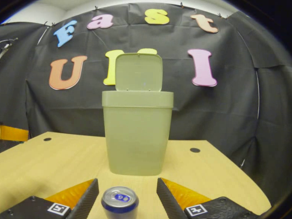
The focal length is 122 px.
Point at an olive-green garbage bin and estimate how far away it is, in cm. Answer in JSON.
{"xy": [136, 135], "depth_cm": 33.0}
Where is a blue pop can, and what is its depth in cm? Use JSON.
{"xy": [120, 205], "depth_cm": 12.8}
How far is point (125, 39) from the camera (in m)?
0.643
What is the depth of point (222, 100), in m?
0.582
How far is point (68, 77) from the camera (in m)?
0.719
